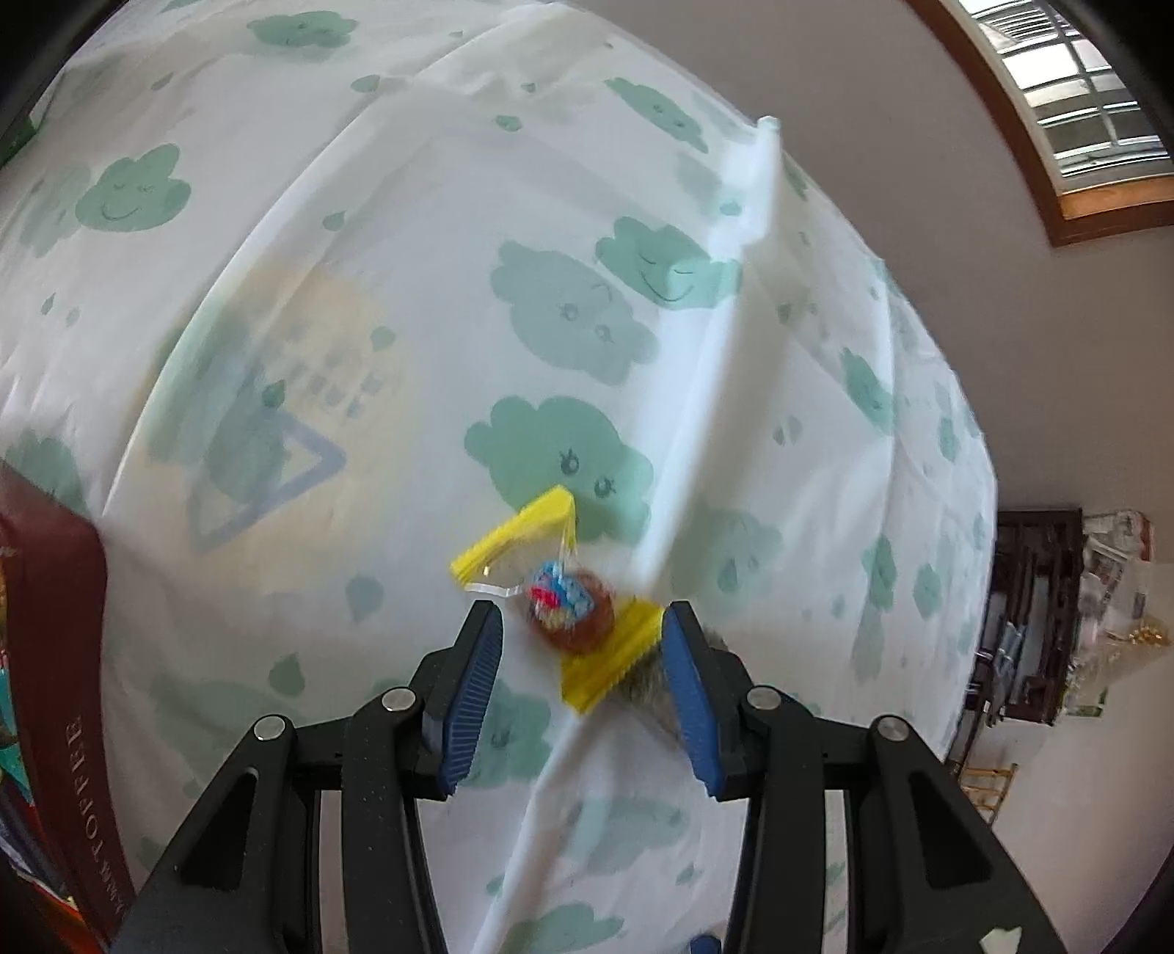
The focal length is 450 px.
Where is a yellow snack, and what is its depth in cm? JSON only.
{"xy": [588, 677], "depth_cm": 12.7}
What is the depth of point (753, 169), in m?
0.189
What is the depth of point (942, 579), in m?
0.305
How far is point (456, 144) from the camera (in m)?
0.129
